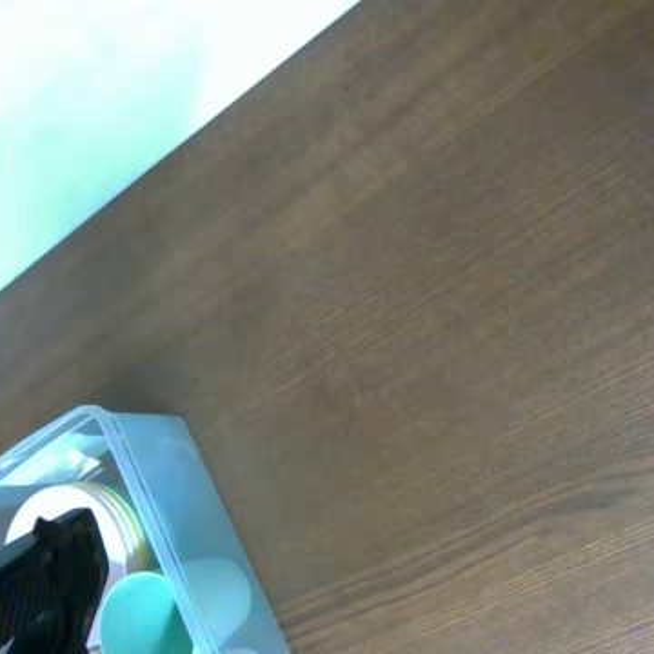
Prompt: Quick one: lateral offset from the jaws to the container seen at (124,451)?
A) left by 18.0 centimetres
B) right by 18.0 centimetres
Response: A) left by 18.0 centimetres

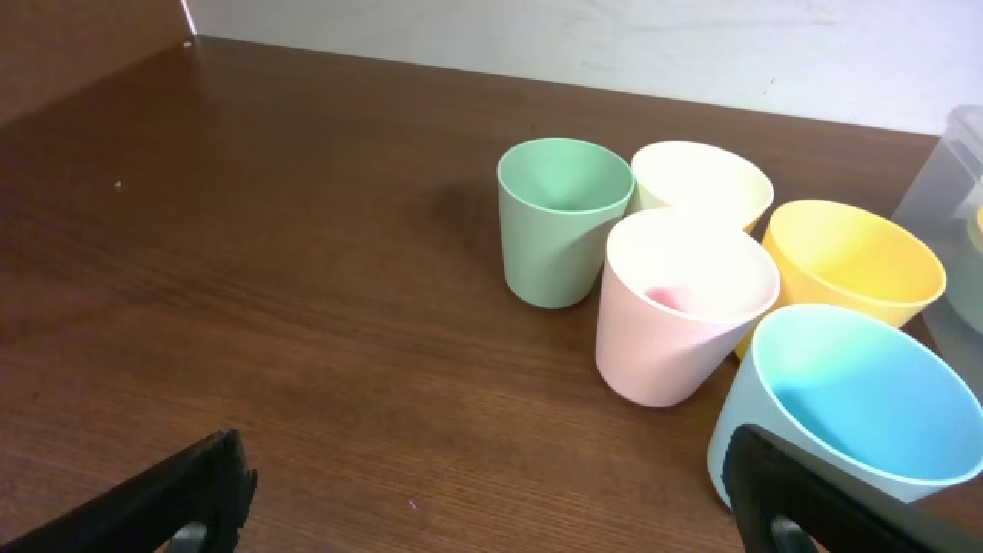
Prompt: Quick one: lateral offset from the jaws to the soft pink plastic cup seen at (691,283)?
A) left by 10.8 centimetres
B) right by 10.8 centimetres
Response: B) right by 10.8 centimetres

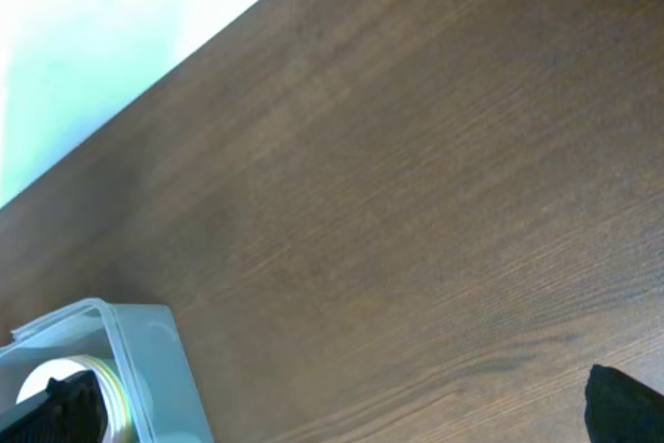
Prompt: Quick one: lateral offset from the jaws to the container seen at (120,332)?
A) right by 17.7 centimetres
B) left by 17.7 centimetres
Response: B) left by 17.7 centimetres

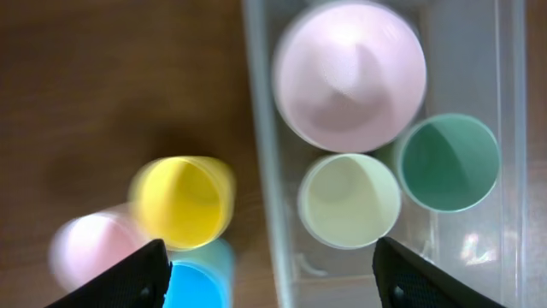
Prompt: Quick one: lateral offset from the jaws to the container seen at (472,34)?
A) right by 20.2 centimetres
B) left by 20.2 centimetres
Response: A) right by 20.2 centimetres

